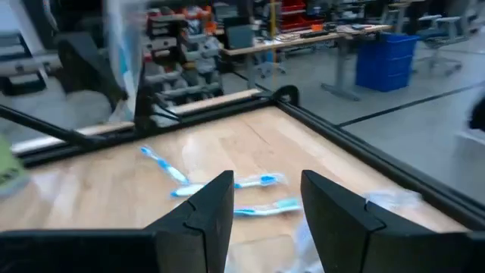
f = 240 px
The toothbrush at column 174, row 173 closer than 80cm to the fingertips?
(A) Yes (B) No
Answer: (A)
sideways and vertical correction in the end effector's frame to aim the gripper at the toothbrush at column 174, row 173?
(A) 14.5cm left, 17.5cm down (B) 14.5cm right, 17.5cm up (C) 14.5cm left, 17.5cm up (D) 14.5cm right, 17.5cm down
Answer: (A)
